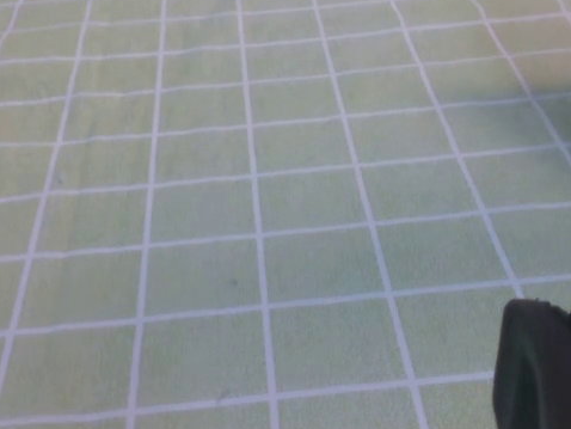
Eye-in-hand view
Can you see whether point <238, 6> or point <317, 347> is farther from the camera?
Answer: Point <238, 6>
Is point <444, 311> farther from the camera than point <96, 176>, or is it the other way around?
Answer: Point <96, 176>
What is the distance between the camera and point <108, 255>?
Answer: About 12.0 in
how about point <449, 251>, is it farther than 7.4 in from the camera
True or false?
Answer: True
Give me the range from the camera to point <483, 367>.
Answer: About 10.0 in
